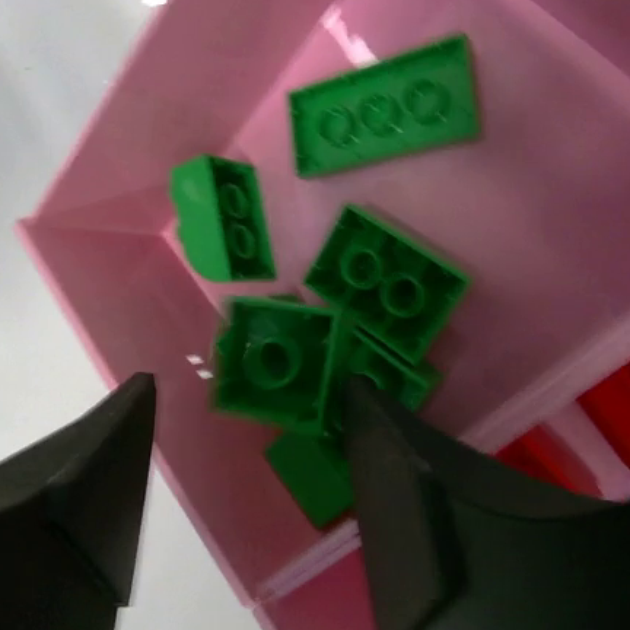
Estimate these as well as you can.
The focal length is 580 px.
- In a selfie-style mirrored version of this photo, is the narrow pink bin at column 576, row 212 on the left side?
- Yes
- If this photo were printed and then turned round through a full circle, which side would the narrow pink bin at column 576, row 212 be on, left or right?
- Right
